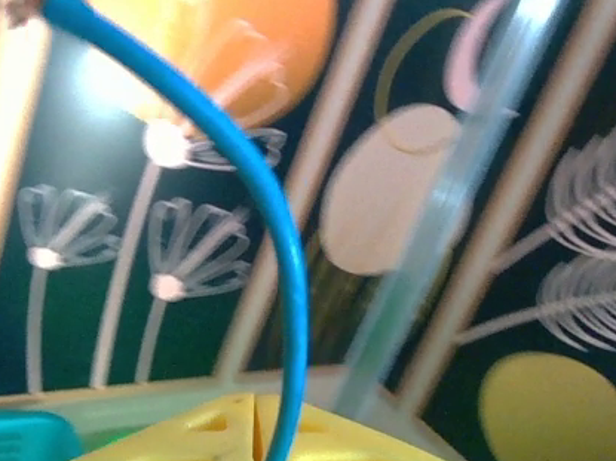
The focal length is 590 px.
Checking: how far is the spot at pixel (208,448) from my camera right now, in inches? 2.9 in or so.
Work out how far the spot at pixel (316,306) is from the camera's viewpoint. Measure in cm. Looks like 82.7 cm.
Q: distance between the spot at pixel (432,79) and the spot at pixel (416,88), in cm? Around 2.8 cm, point to point.
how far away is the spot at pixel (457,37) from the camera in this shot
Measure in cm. Looks like 74.6 cm.
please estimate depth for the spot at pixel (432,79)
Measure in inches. I'd estimate 29.7 in.
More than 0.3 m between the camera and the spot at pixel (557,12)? yes
